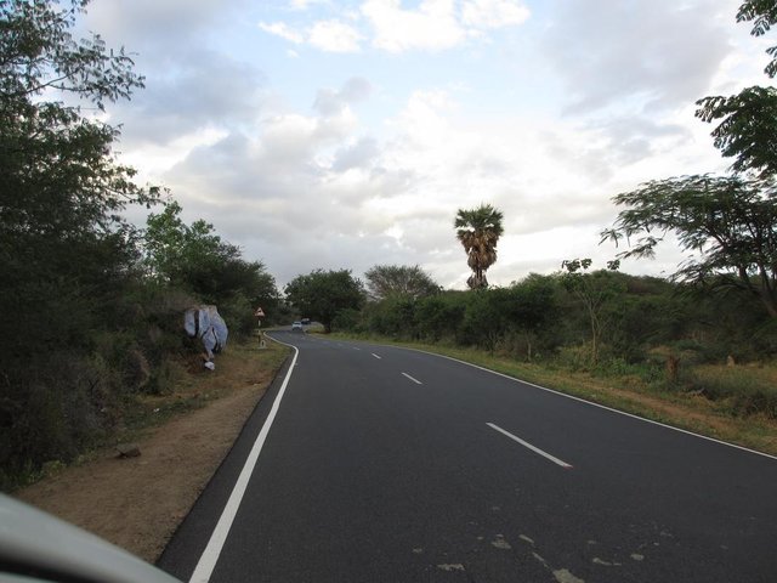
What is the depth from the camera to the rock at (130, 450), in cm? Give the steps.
Edge pixels: (116, 454), (141, 451)
True size parallel to the image plane: about 35.1 cm
Size in the image = sqrt((141 - 116)^2 + (454 - 451)^2) = 25 px
Focal length: about 640 px
Distance from the camera = focal length * true size / size in the image = 640 * 35.1 / 25 = 898.6 cm
